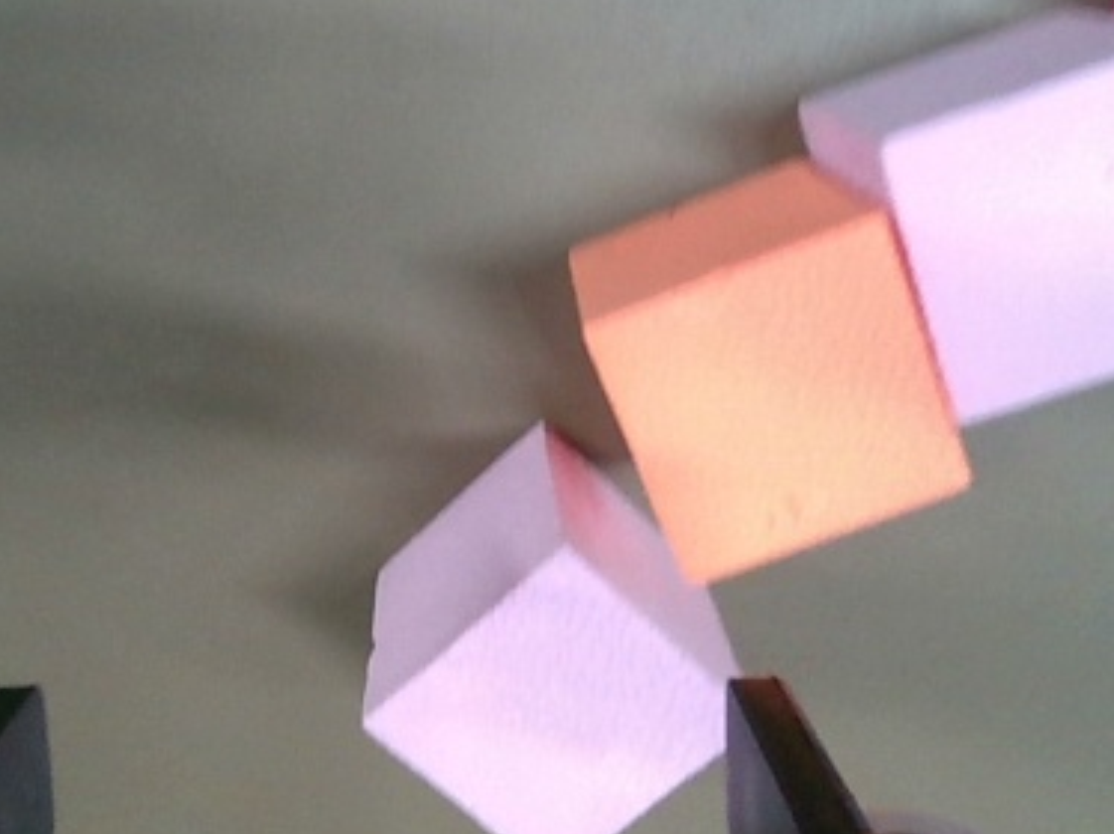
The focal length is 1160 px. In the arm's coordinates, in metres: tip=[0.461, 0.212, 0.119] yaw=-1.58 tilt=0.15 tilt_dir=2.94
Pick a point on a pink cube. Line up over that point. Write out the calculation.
Pink cube: pixel (549, 689)
Spot straight below the gripper: (431, 387)
Error right in the picture ≈ 0.026 m
Error up in the picture ≈ -0.043 m
Picture right, in the arm's axes = (cos(yaw), sin(yaw)) = (cos(-1.58), sin(-1.58)) = (-0.009, -1.000)
Picture up, in the arm's axes = (-sin(yaw), cos(yaw)) = (1.000, -0.009)
Move = error right * picture right + error up * picture up = 0.026 * (-0.009, -1.000) + (-0.043) * (1.000, -0.009) = (-0.043, -0.026) m
Goal = tip + move = (0.461, 0.212) + (-0.043, -0.026) = (0.418, 0.186) m
Distance to move = sqrt((-0.043)^2 + (-0.026)^2) = 0.050 m
Lined up to begin with (within 0.02 m)? 0.050 >= 0.02, so no
